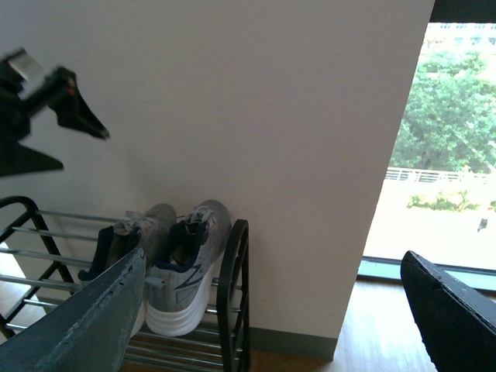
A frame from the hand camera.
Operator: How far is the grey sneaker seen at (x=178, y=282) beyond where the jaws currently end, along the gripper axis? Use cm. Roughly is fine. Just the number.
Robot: 20
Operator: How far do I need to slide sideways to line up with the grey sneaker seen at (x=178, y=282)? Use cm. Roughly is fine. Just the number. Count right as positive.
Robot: -10
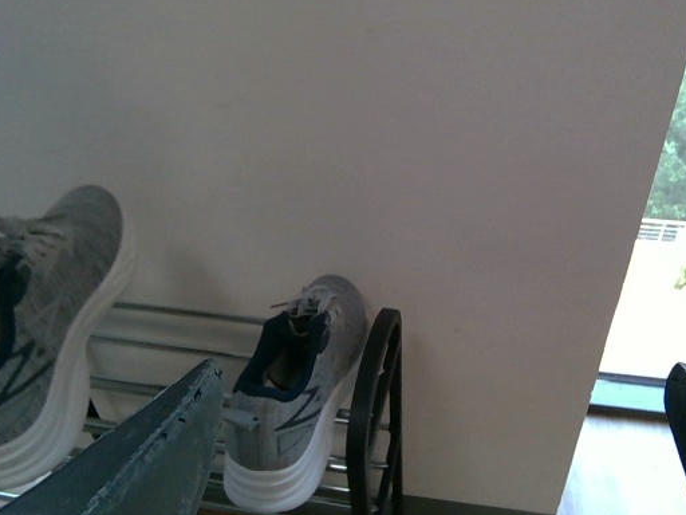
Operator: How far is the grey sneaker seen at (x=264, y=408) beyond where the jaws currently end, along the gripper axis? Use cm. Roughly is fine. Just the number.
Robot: 19
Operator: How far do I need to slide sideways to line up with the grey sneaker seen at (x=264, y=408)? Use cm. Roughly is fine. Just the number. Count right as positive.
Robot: -10
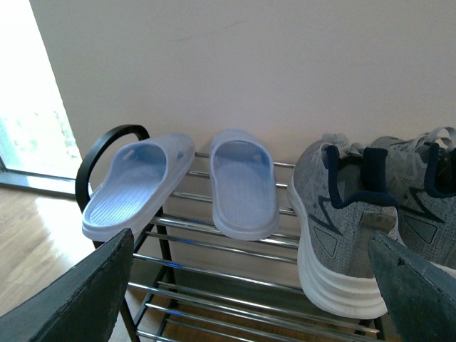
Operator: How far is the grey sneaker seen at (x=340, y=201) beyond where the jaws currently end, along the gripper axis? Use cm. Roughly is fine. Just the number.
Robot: 12
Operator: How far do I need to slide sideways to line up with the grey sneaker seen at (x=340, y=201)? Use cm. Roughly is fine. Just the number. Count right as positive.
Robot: +8
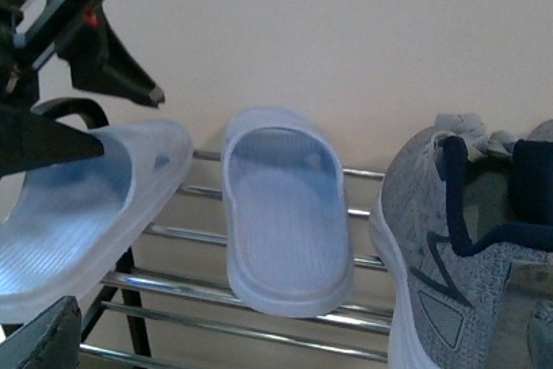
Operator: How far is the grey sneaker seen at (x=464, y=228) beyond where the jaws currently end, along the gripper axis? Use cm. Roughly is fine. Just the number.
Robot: 13
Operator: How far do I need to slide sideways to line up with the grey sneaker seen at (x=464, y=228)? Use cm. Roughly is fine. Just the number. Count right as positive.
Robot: +8
